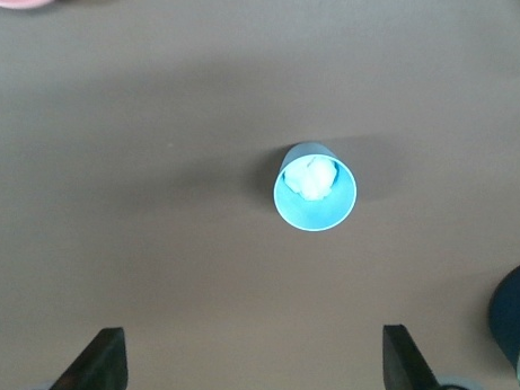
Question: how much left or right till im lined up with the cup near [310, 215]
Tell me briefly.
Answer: 4.0 centimetres right or so.

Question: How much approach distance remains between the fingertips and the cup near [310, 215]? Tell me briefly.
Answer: 27.7 centimetres or so.

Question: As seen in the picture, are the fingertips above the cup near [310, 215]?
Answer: No.

